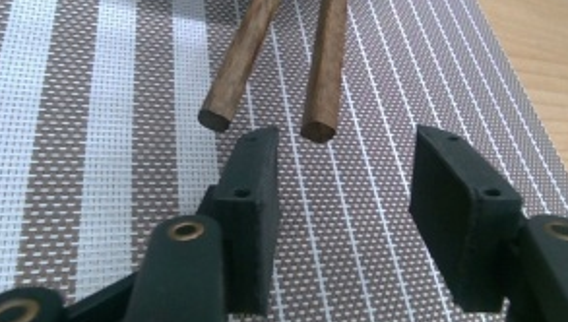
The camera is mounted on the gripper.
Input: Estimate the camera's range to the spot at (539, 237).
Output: Around 6.3 cm.
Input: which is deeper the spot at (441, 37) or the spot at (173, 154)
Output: The spot at (441, 37) is farther.
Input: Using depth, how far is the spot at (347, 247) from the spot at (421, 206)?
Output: Best guess: 3.7 cm.
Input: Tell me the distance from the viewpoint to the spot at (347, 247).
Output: I'd say 12.3 cm.
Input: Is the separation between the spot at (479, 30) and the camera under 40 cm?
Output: Yes
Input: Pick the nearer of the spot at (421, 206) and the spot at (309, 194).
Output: Going with the spot at (421, 206).
